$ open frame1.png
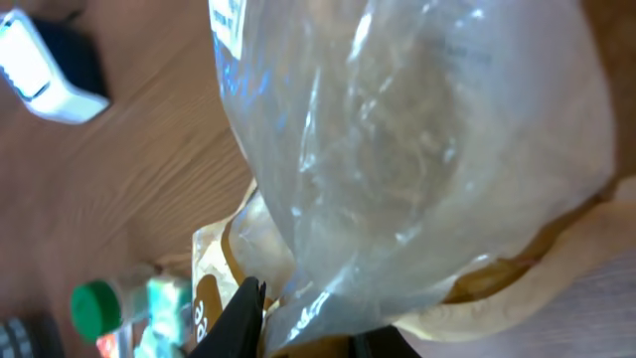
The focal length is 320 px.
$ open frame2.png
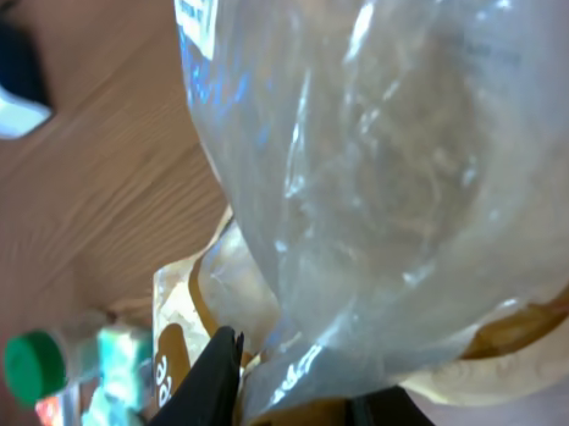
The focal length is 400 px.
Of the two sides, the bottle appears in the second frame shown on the left.
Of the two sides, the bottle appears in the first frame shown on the left.
